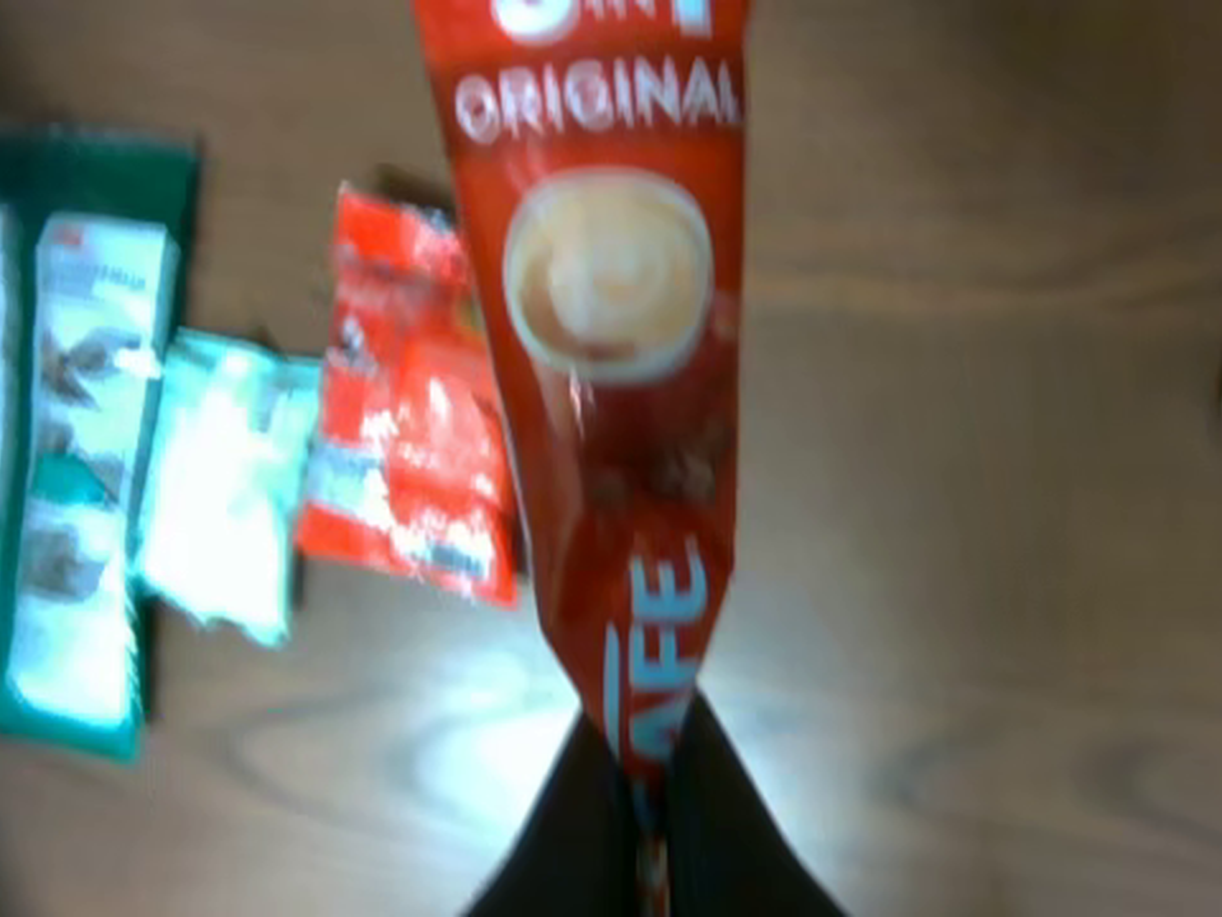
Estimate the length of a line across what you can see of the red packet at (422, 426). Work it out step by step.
Real size ~ 15.4 cm
Edges: (404, 573), (448, 227)
Size in pixels = sqrt((448 - 404)**2 + (573 - 227)**2) = 349 px
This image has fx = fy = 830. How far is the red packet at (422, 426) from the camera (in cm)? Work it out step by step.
Distance from the camera = focal length * real size / size in pixels = 830 * 15.4 / 349 = 36.6 cm
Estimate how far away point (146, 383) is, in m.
0.384
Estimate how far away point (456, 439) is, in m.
0.351
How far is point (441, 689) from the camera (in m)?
0.400
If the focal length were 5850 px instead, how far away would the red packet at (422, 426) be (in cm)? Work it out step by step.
Distance from the camera = focal length * real size / size in pixels = 5850 * 15.4 / 349 = 258.1 cm
